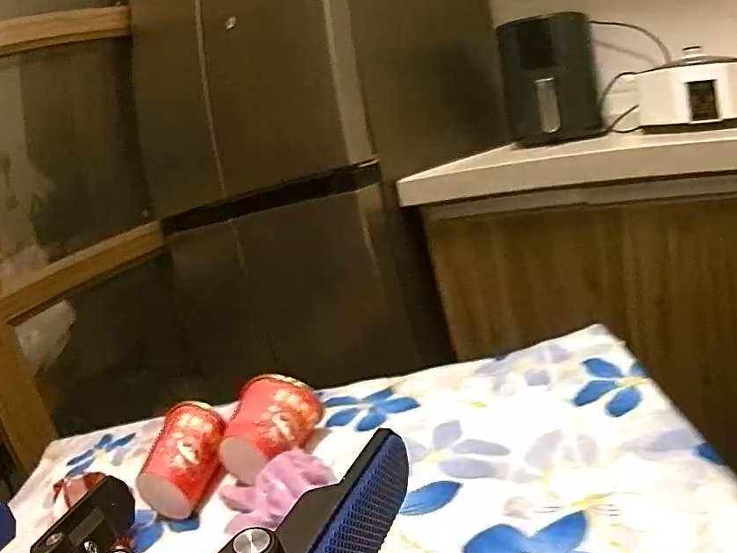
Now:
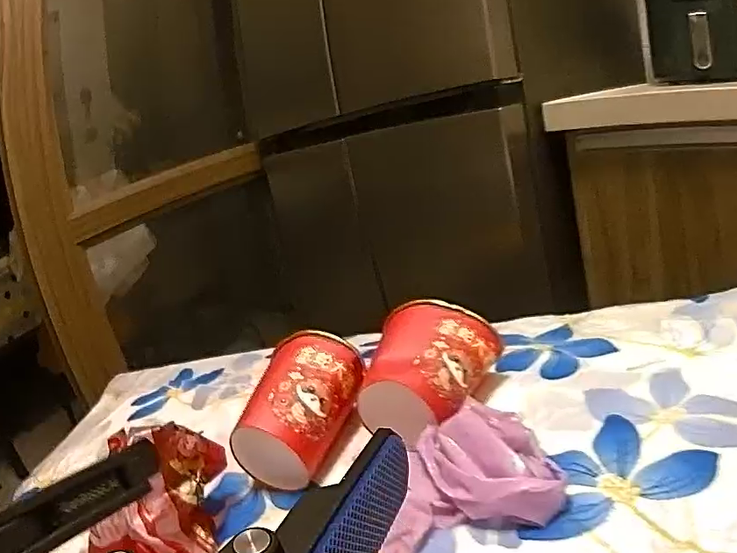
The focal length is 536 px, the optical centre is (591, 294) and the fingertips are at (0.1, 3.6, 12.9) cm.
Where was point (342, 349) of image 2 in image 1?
[209, 414]
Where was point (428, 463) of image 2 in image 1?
[262, 495]
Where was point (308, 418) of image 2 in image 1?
[186, 465]
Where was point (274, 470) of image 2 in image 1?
[168, 504]
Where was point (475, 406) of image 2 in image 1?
[293, 454]
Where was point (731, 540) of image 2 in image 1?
[445, 543]
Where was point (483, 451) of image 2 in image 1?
[294, 485]
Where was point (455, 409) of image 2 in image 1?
[276, 456]
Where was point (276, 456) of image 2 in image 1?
[170, 494]
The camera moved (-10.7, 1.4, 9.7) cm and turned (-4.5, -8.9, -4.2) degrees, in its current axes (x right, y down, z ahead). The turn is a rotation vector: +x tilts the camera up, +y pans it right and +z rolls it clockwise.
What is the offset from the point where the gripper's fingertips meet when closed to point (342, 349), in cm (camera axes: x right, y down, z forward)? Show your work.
In image 1: (209, 414)
Lens distortion: too large to triangulate
Depth ≈ 30.0 cm
Right of the camera ≈ -15.1 cm
Down from the camera ≈ 3.4 cm
From the fingertips = (right, down, depth) - fingertips = (-15.1, 3.4, 30.0) - (0.1, 3.6, 12.9) = (-15.2, -0.2, 17.1) cm
Between the fingers? no
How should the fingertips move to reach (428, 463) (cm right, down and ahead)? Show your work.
In image 1: (262, 495)
Lens distortion: too large to triangulate
Depth ≈ 24.3 cm
Right of the camera ≈ -7.9 cm
Down from the camera ≈ 8.3 cm
From the fingertips = (right, down, depth) - fingertips = (-7.9, 8.3, 24.3) - (0.1, 3.6, 12.9) = (-8.0, 4.7, 11.4) cm
Between the fingers? no
